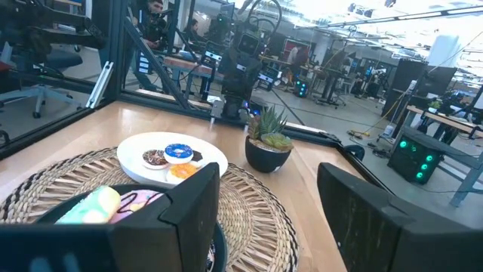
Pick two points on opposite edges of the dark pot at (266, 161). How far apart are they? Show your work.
True span ≈ 8.4 cm
Edge pixels: (245, 151), (283, 163)
Apparent span = sqrt((283 - 245)^2 + (163 - 151)^2) = 40 px
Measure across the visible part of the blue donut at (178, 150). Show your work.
True span ≈ 4.6 cm
Edge pixels: (164, 151), (192, 151)
Apparent span = 192 - 164 = 28 px
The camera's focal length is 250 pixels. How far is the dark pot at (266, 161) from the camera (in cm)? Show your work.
Distance = focal length * true span / apparent span = 250 * 8.4 / 40 = 52.5 cm
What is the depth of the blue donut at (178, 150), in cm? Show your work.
Distance = focal length * true span / apparent span = 250 * 4.6 / 28 = 41.1 cm
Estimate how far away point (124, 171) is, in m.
0.405
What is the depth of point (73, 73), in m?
2.668
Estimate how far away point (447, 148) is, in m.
3.010
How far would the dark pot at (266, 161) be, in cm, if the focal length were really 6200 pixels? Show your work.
Distance = focal length * true span / apparent span = 6200 * 8.4 / 40 = 1302.0 cm
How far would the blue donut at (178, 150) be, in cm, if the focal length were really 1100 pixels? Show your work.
Distance = focal length * true span / apparent span = 1100 * 4.6 / 28 = 180.7 cm
